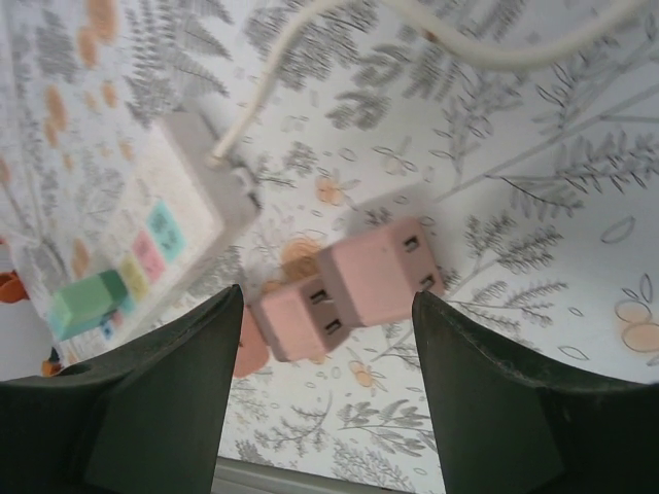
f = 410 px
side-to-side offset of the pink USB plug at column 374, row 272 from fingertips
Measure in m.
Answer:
right: 0.019 meters
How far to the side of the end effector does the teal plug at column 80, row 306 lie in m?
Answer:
left: 0.194 meters
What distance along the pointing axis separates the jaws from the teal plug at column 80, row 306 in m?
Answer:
0.083 meters
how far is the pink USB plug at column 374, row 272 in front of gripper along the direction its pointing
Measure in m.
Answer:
0.019 meters
